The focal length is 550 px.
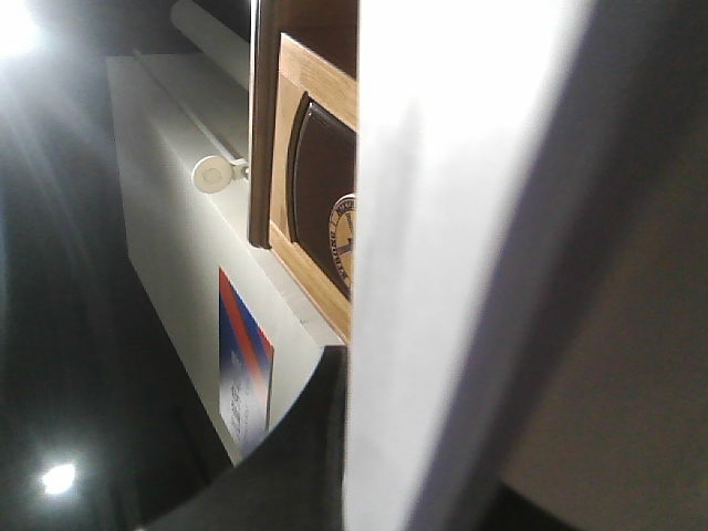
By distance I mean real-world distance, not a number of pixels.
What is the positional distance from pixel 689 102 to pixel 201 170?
1260 mm

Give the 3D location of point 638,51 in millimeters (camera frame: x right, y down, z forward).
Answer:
(24, -17, 47)

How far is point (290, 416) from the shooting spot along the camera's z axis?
0.086 metres

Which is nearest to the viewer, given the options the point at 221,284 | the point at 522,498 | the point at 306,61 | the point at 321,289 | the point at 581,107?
the point at 581,107

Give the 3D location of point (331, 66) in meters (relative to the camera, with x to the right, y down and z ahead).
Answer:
(-0.029, -0.261, 0.785)

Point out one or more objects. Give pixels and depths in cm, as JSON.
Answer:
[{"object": "paper", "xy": [443, 221], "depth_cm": 5.3}]

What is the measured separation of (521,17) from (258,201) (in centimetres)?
108.8

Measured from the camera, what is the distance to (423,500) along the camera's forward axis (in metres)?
0.064

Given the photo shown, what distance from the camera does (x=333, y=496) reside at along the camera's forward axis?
0.065m

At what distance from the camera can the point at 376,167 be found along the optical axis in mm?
64

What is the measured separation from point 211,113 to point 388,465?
6.134ft

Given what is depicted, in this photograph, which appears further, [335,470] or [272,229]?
[272,229]

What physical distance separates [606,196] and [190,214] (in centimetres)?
164.1

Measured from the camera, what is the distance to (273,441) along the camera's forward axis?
0.079 metres

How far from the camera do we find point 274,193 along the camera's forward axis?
1053mm

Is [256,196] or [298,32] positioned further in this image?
[256,196]

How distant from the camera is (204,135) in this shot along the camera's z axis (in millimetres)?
1699

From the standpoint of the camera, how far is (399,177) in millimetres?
60
